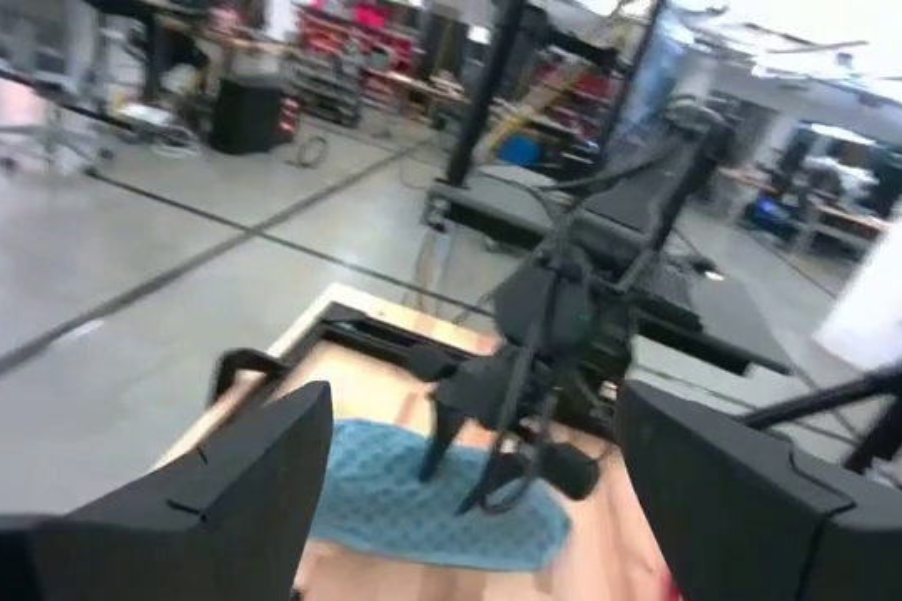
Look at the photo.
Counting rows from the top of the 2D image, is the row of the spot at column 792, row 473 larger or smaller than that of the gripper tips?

larger

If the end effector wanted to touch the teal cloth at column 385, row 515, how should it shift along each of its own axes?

left by 50 mm; down by 276 mm; forward by 283 mm

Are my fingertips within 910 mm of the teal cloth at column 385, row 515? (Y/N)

Y

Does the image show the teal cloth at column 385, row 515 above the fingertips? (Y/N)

N

